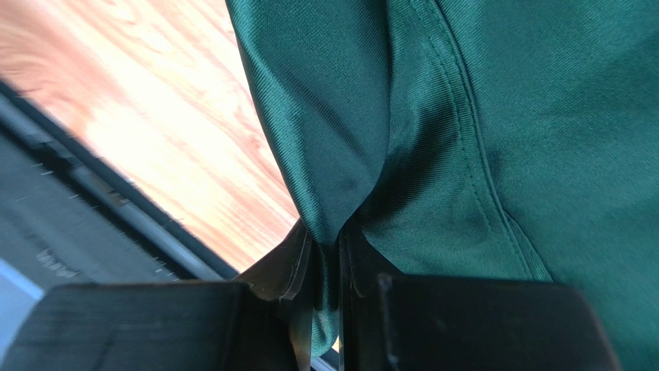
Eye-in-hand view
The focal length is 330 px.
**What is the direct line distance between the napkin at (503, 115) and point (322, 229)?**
0.075m

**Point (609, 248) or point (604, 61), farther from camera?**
point (609, 248)

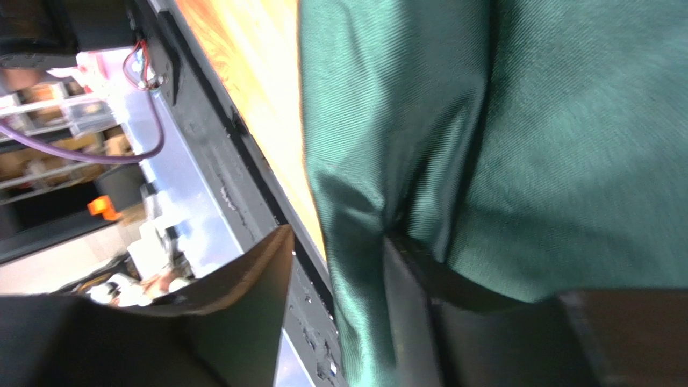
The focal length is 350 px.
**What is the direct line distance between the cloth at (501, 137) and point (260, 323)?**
0.090m

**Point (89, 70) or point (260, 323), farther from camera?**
point (89, 70)

